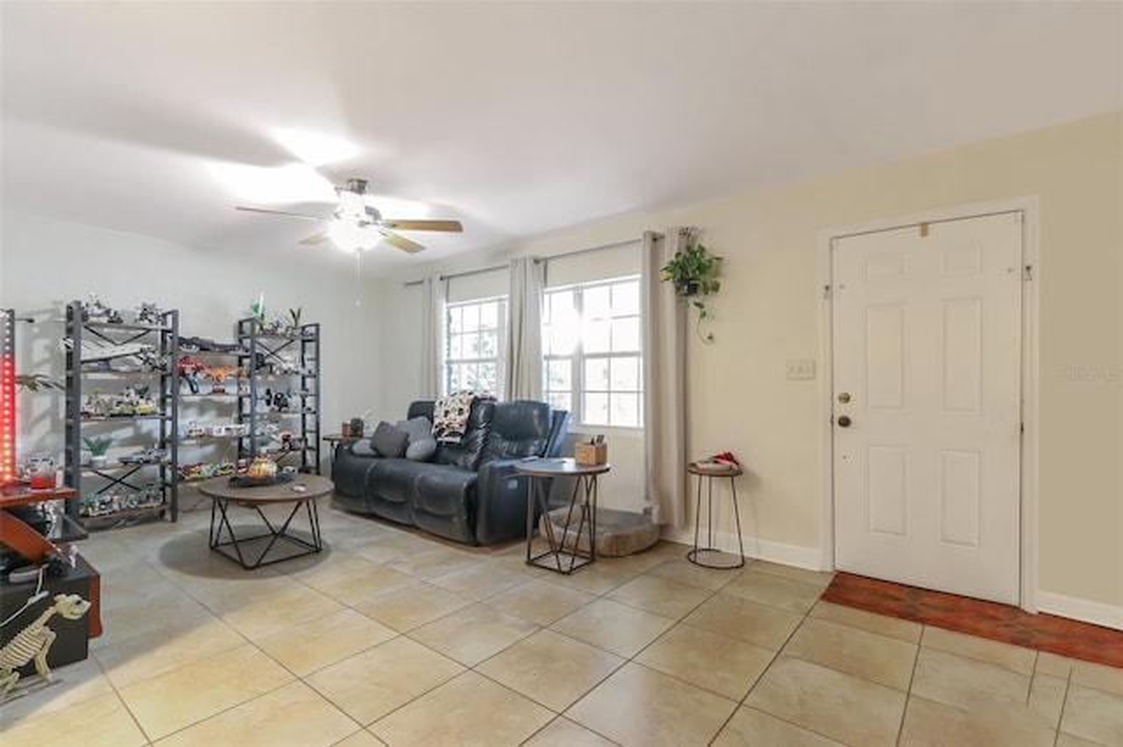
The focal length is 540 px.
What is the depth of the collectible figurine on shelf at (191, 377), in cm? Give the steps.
Opposite edges: (190, 357), (190, 393)
Physical span ≈ 32.3 cm
Span in the image = 393 − 357 = 36 px
Distance = focal length × physical span ÷ span in the image = 540 × 32.3 ÷ 36 = 484.5 cm
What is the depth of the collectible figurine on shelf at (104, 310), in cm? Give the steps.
Opposite edges: (84, 299), (121, 323)
Physical span ≈ 34.5 cm
Span in the image = √((121 − 84)² + (323 − 299)²) = 44 px
Distance = focal length × physical span ÷ span in the image = 540 × 34.5 ÷ 44 = 423.4 cm
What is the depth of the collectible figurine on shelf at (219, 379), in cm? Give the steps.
Opposite edges: (204, 371), (239, 371)
Physical span ≈ 31.7 cm
Span in the image = 239 − 204 = 35 px
Distance = focal length × physical span ÷ span in the image = 540 × 31.7 ÷ 35 = 489.1 cm
